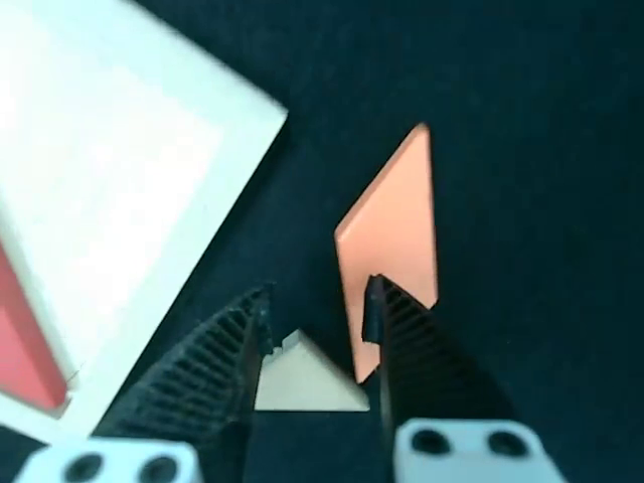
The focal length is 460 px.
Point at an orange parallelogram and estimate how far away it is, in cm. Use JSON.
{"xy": [391, 247], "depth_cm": 12.7}
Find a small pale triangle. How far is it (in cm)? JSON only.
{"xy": [307, 377], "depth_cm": 13.5}
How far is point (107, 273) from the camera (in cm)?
12.9
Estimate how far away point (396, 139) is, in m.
0.12
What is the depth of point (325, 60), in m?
0.12
